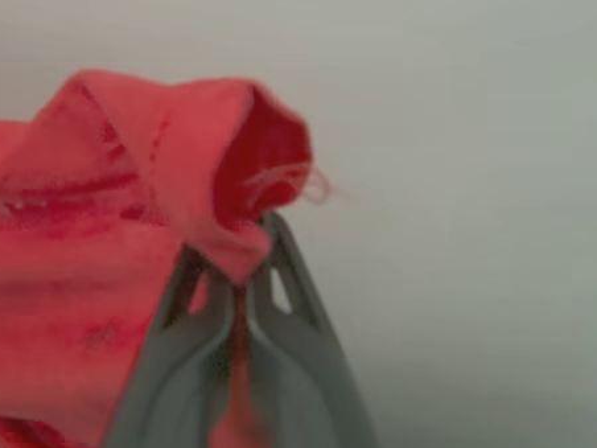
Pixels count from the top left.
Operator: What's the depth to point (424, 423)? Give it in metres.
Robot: Roughly 0.455 m
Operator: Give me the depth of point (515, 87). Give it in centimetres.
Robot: Roughly 28.6 cm
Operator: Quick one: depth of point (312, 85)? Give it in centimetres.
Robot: Roughly 29.6 cm
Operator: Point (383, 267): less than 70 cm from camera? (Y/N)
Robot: Y
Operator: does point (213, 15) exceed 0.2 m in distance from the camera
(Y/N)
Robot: Y
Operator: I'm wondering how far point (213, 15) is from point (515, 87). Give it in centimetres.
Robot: Roughly 13.5 cm
